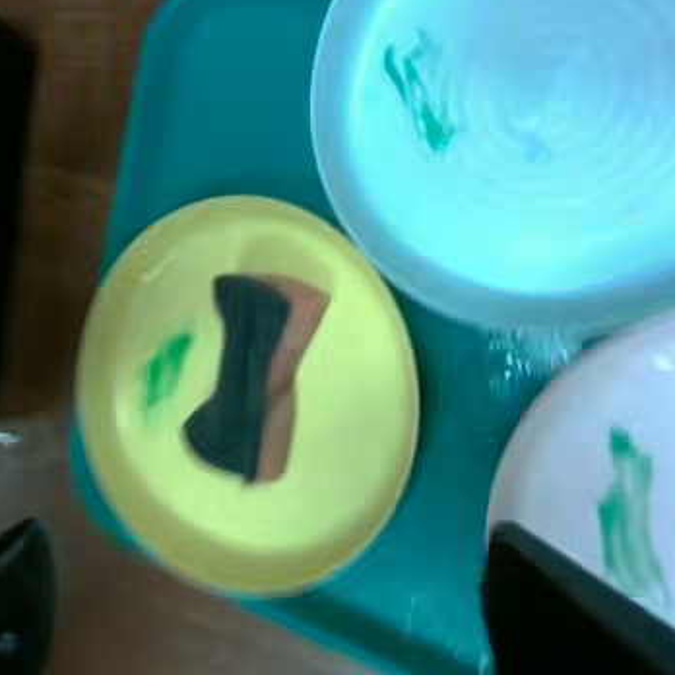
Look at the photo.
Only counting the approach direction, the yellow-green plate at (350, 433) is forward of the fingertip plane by 17 centimetres.
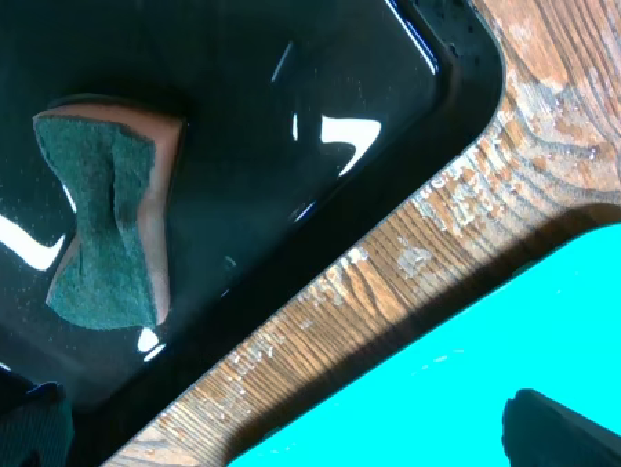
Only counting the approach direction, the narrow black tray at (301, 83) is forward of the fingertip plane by 13 centimetres.
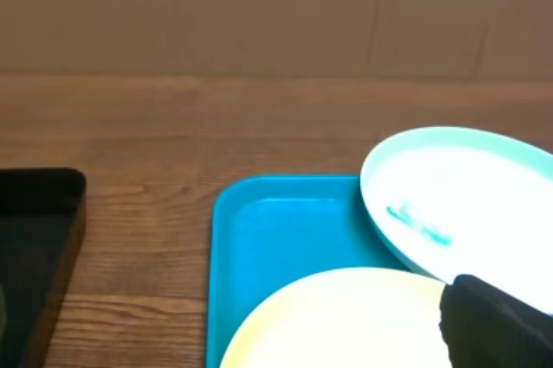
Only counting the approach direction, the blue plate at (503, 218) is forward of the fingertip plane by 22 centimetres.
